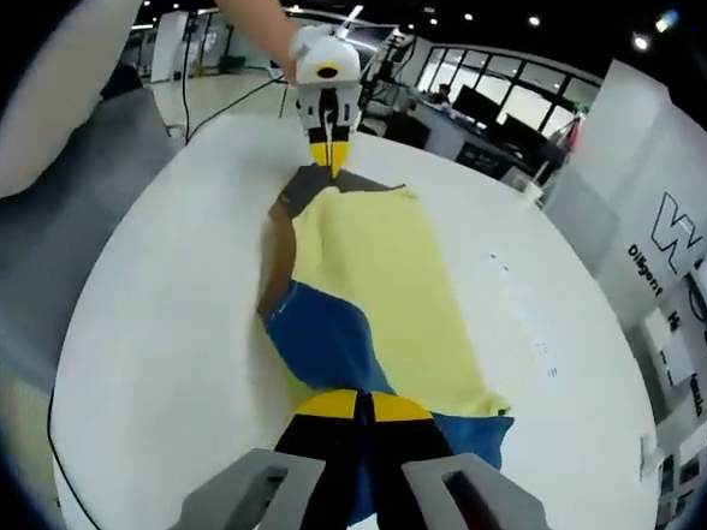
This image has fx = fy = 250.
depth check: the point at 552,214 vs the point at 450,149, which is farther
The point at 450,149.
does the camera sit more than 4 inches from the point at 524,444
Reply YES or NO.
YES.
The point at 563,220 and the point at 170,277: which is further from the camera?
The point at 563,220.
Camera distance of the point at 450,389? A rough figure will do.
About 8 inches.
How distant is the point at 209,279 from the point at 524,444? A rough figure will do.
About 15 inches.
